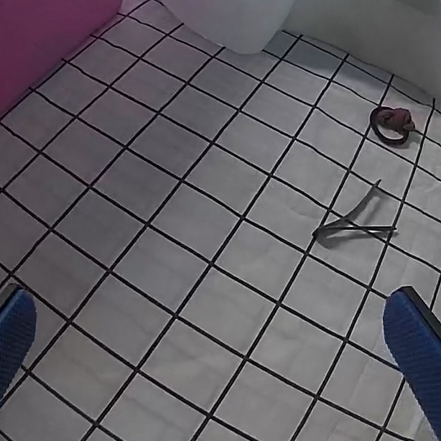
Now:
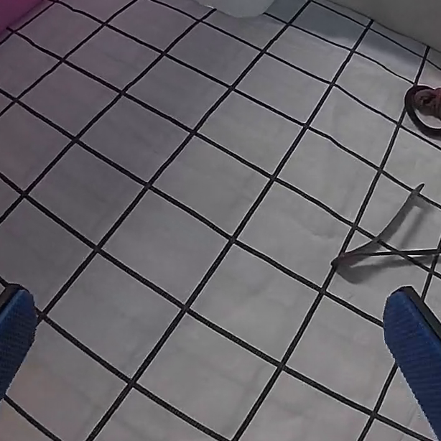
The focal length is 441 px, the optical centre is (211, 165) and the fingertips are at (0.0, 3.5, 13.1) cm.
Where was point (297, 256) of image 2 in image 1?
[287, 229]
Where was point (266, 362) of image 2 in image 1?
[268, 300]
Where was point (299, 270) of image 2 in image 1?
[289, 239]
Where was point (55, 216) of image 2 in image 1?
[115, 201]
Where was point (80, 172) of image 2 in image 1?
[130, 170]
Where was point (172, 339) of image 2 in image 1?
[203, 284]
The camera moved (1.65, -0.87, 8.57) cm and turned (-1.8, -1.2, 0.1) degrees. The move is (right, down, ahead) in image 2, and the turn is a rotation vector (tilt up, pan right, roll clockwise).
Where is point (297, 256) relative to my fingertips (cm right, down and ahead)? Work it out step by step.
Same point in image 1: (287, 229)
Lens distortion: small
Corrected for the turn = (287, 229) rotated by (1.8, 1.2, -0.1) degrees = (296, 215)
Parallax in y = 215 - 256 = -41 px
Pixels from centre = 215 - 165 = 50 px
Depth = (focal length · move down - pixels from centre · move ahead) / parallax = (441 · (-0.87) - 50 · 8.57) / (-41) = (-383.67 - 428.5) / (-41) = -812.17 / (-41) = 19.8 cm
Right of the camera ≈ 4.0 cm
Down from the camera ≈ 4.2 cm
From the fingertips = (right, down, depth) - fingertips = (4.0, 4.2, 19.8) - (0.0, 3.5, 13.1) = (4.0, 0.7, 6.7) cm
If I closed now, would that point be between the fingertips? no
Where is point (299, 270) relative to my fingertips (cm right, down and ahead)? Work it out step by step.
Same point in image 1: (289, 239)
Lens distortion: small
Corrected for the turn = (289, 239) rotated by (1.8, 1.2, -0.1) degrees = (298, 225)
Parallax in y = 225 - 270 = -45 px
Pixels from centre = 225 - 165 = 60 px
Depth = (focal length · move down - pixels from centre · move ahead) / parallax = (441 · (-0.87) - 60 · 8.57) / (-45) = (-383.67 - 514.2) / (-45) = -897.87 / (-45) = 20.0 cm
Right of the camera ≈ 4.1 cm
Down from the camera ≈ 4.9 cm
From the fingertips = (right, down, depth) - fingertips = (4.1, 4.9, 20.0) - (0.0, 3.5, 13.1) = (4.1, 1.4, 6.9) cm
If I closed now, would that point be between the fingertips? no
